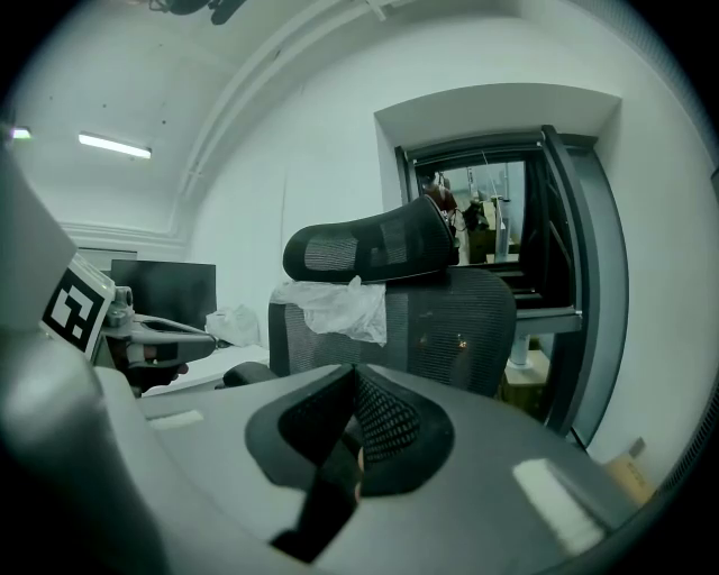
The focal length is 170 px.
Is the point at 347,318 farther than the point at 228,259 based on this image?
No

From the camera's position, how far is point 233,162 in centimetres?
140.0

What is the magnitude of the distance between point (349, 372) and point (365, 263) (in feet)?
0.829

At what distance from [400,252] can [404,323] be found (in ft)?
0.390

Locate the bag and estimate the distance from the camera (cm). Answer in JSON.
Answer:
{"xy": [335, 307], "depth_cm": 32.4}

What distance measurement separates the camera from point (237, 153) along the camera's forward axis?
136.9 cm

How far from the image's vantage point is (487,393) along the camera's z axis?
0.582 feet

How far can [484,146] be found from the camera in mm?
523

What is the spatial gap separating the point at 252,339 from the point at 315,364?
2.302 ft

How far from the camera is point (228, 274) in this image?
1159mm

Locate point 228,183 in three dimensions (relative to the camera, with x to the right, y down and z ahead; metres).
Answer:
(-1.339, -1.031, 1.364)

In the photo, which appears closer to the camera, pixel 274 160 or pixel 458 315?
pixel 458 315

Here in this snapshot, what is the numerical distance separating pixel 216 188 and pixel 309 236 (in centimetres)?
237.9

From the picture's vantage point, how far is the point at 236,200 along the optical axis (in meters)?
1.174

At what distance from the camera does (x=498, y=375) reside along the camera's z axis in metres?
0.177

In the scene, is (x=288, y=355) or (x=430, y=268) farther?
(x=288, y=355)

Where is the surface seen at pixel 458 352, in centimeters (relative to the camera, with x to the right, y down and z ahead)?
(14.4, 9.9, 21.0)

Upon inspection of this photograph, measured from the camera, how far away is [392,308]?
0.916ft
